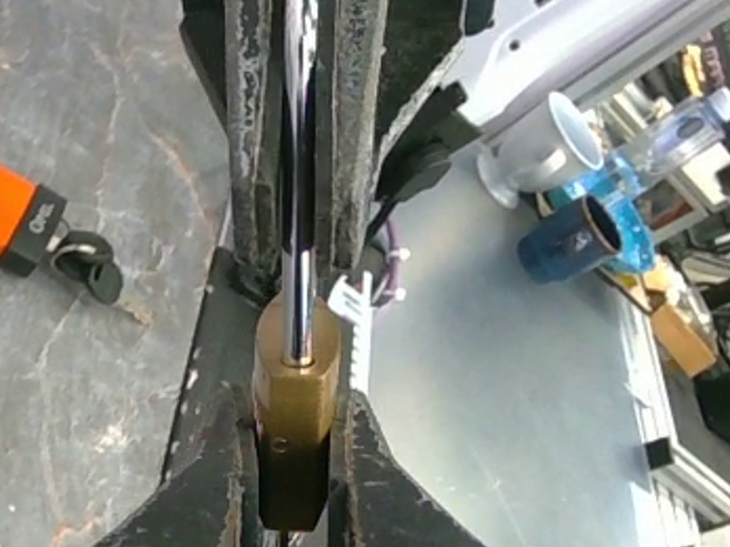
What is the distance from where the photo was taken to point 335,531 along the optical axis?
82 mm

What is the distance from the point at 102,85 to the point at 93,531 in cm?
26.8

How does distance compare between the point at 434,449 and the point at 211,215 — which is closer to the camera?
the point at 211,215

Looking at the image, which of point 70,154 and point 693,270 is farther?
point 693,270

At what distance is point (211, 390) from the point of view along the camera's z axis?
1.426ft

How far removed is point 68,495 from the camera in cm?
34.4

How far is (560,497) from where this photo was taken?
0.651m

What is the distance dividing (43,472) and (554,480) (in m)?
0.432

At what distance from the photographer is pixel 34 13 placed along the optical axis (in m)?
0.473

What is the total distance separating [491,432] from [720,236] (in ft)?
13.589

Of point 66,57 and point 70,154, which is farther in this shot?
point 66,57

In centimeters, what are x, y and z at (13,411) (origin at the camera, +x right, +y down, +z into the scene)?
(-15.2, 5.9, 34.4)

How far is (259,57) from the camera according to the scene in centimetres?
10.0

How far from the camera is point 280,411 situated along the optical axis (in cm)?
11.1

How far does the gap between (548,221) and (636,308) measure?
0.845 ft

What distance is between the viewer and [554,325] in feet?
2.610

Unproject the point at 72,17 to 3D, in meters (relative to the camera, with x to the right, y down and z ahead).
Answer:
(-0.179, -0.156, 0.495)

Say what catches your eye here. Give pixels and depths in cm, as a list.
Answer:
- brass padlock (295,402): 11.1 cm
